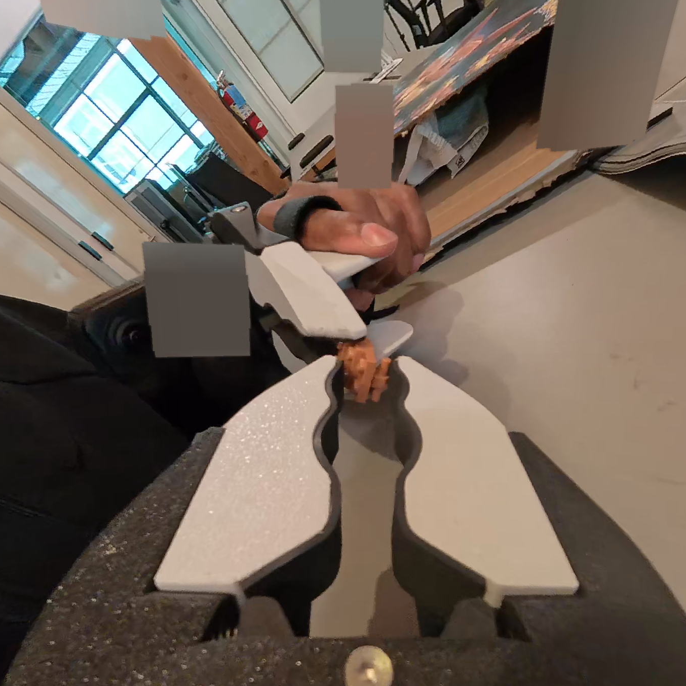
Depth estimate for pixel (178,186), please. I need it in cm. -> Approximately 305.2 cm.
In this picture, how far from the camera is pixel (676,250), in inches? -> Maybe 8.0 in.
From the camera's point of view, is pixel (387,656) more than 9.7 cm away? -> no
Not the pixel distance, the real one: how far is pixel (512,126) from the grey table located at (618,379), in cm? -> ~35.1 cm
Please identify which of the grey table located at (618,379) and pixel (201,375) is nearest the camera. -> The grey table located at (618,379) is nearer the lens.
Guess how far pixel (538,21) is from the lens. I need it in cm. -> Close to 34.7 cm.
